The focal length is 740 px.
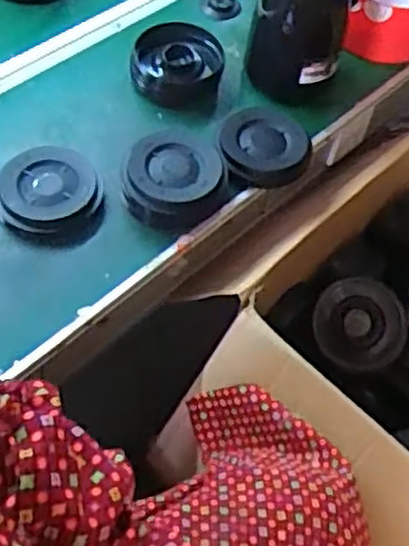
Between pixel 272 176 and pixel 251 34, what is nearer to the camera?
pixel 272 176

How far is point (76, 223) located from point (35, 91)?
0.25 meters

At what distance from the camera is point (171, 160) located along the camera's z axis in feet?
2.82

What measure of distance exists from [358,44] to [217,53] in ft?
0.70

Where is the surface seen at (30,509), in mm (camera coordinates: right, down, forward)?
(-85, 114, 387)

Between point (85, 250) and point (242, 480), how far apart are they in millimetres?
304

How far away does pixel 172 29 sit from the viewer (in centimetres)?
97.0

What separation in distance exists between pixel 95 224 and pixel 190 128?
0.19m

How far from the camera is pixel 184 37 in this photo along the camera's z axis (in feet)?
3.19

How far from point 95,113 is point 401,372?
0.56 metres

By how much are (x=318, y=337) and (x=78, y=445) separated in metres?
0.63

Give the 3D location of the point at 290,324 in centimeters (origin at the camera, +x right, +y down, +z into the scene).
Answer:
(12.0, 6.8, 105.3)

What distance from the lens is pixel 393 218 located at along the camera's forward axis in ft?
3.53

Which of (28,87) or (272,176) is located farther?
(28,87)

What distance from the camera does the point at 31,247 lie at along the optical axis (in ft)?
2.73

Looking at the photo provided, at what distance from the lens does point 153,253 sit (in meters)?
0.84

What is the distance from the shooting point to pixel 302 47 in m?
0.97

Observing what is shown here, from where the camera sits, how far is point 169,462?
91.1cm

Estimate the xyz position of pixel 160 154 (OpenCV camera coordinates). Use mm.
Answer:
(-52, -140, 863)

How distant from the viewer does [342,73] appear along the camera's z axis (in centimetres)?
104.0
